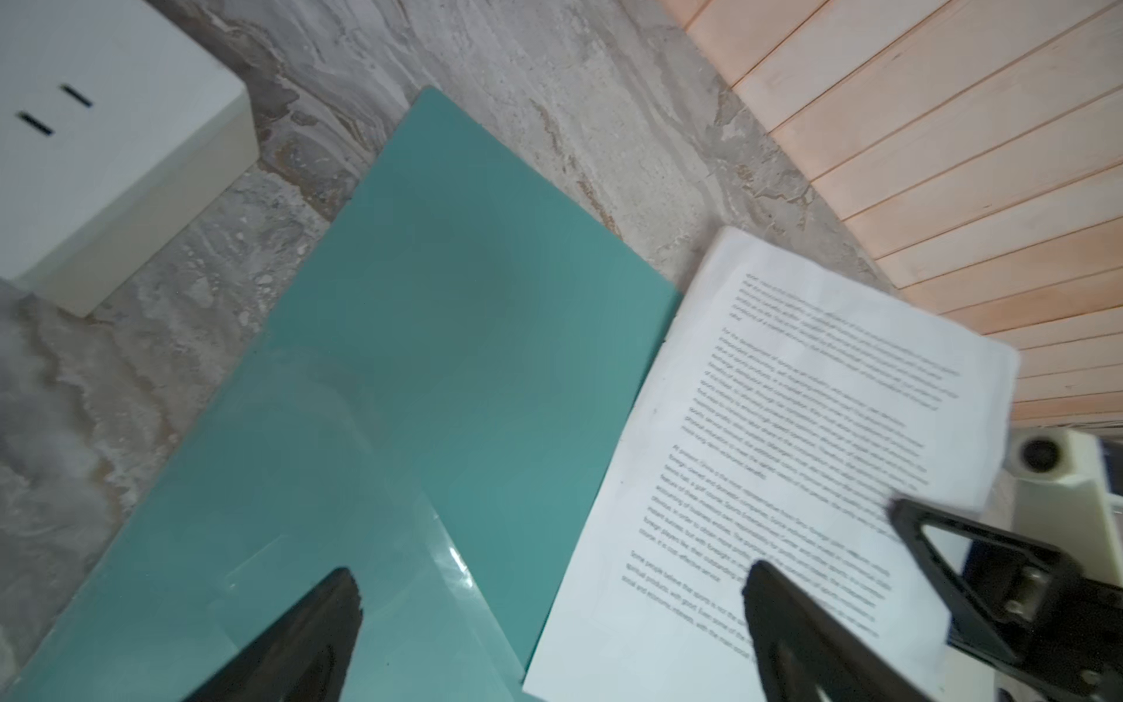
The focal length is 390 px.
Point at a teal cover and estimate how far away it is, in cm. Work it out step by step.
Position in the image: (403, 437)
Endpoints: (218, 393), (545, 618)
Apparent size = sqrt((545 - 218)^2 + (618 - 393)^2) = 397 px
Actual size ≈ 17.0 cm
Distance = focal length * actual size / apparent size = 390 * 17.0 / 397 = 16.7 cm
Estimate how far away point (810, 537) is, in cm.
23.6
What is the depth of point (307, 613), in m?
0.08
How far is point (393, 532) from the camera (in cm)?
16.9
